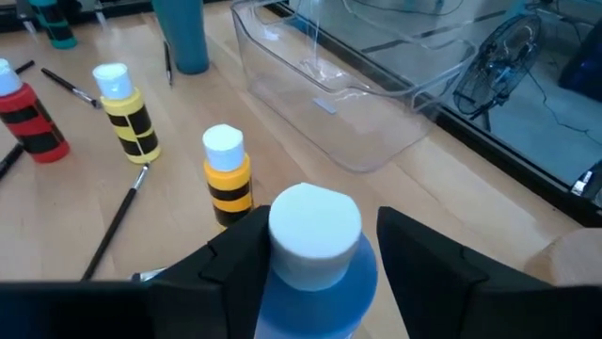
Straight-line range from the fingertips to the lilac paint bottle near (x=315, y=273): 26 mm.
